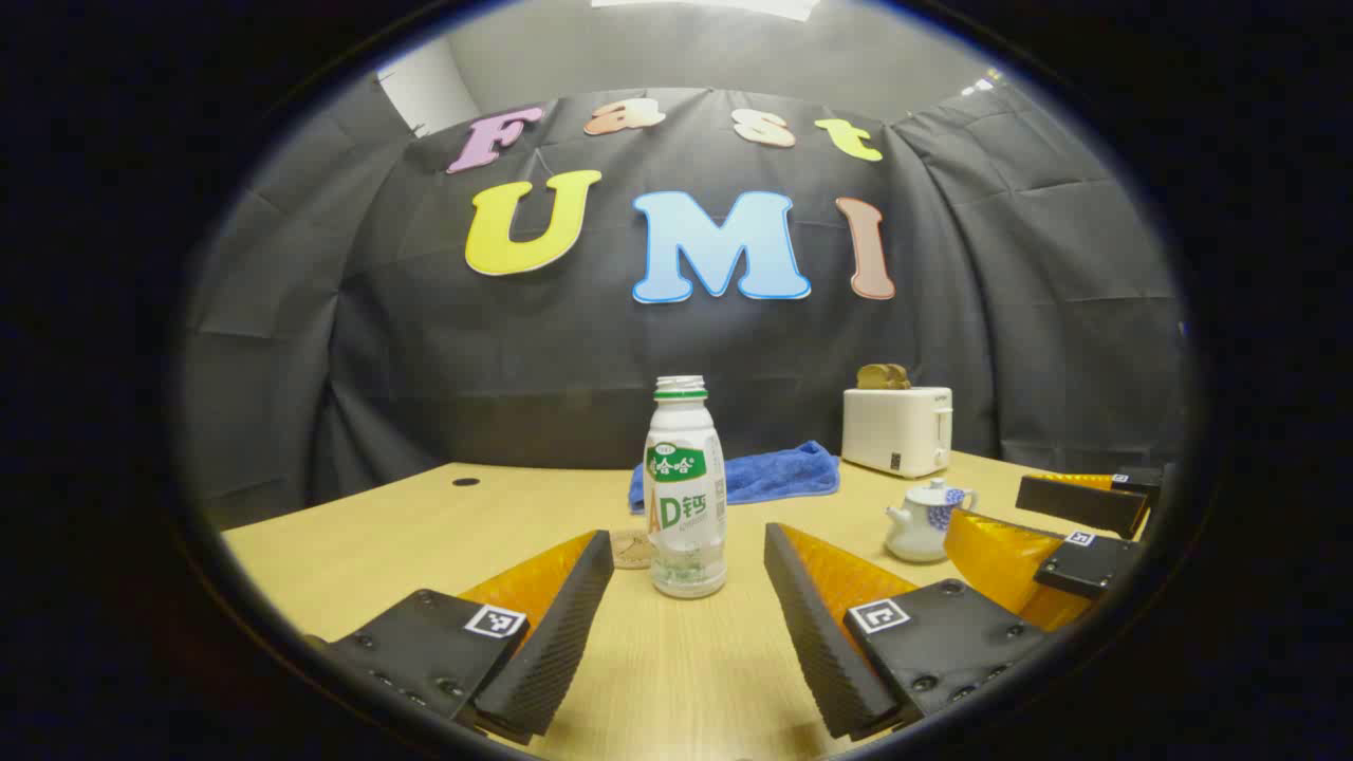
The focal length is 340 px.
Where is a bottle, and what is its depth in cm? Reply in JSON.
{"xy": [683, 452], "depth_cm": 23.3}
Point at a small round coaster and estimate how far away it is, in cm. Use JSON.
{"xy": [631, 548], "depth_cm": 34.2}
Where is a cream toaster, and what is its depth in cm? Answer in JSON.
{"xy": [900, 421], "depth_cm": 48.8}
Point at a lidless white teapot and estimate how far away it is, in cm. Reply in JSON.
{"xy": [913, 540], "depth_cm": 22.9}
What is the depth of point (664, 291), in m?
0.67
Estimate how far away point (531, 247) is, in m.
0.66
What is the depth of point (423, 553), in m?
0.26
